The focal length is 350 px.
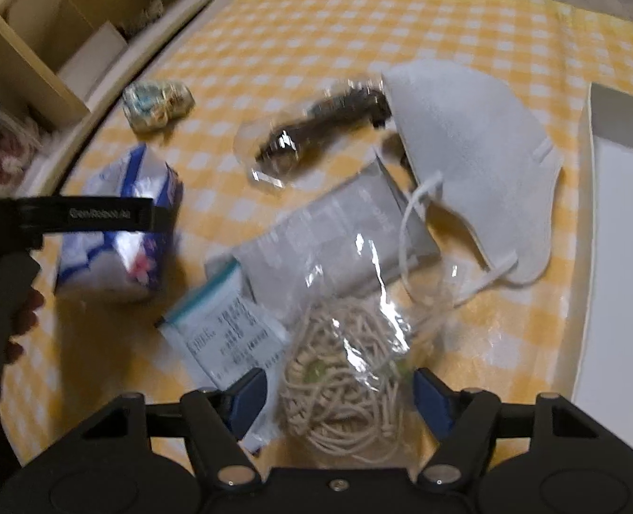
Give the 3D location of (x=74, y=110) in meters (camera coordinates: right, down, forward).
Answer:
(-0.344, -0.214, 0.379)

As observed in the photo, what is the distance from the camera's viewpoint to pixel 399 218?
0.204 meters

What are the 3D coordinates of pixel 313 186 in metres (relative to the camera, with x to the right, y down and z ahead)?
(-0.003, -0.052, 0.255)

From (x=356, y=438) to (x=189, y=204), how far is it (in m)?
0.227

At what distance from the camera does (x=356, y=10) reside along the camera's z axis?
0.372m

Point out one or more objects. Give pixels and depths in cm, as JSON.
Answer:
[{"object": "grey packet", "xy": [335, 237], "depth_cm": 20.6}, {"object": "white sachet", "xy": [220, 332], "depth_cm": 18.6}, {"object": "grey face mask", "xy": [470, 153], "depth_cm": 18.3}]

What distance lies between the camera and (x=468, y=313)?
0.183m

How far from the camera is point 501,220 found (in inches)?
7.04

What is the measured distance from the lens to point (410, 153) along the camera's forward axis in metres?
0.193

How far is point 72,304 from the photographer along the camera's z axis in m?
0.266

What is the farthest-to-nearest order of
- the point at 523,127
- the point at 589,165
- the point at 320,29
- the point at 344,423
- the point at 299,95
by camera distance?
1. the point at 320,29
2. the point at 299,95
3. the point at 523,127
4. the point at 589,165
5. the point at 344,423

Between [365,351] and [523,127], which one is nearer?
[365,351]

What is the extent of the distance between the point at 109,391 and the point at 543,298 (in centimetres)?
30.1

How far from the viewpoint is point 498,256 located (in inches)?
7.05

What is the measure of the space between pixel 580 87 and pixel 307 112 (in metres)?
0.256

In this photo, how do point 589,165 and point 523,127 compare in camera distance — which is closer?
point 589,165

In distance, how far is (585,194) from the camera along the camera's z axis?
0.539ft

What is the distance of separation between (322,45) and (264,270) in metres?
0.284
